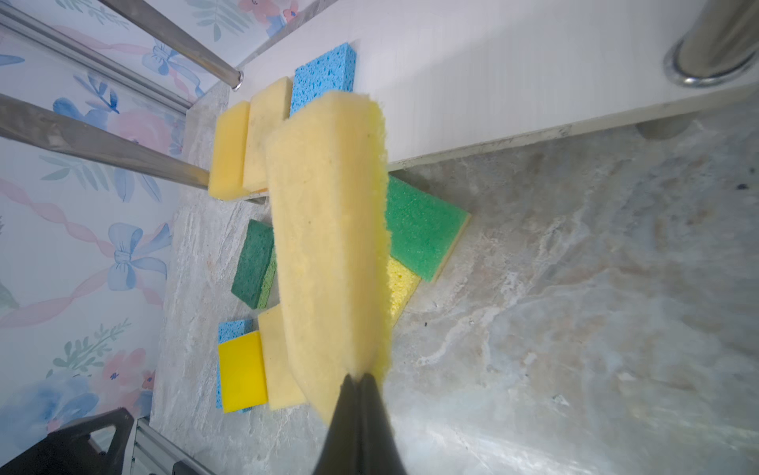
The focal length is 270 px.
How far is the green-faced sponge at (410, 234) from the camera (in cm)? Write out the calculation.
Real span: about 6.7 cm
Opposite edges: (398, 260), (430, 195)
Span in the image = sqrt((430 - 398)^2 + (260 - 195)^2) = 72 px
Depth = focal length * real span / span in the image = 270 * 6.7 / 72 = 25.1 cm
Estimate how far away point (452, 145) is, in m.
0.200
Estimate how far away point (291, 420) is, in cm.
34.1
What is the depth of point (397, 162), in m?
0.229
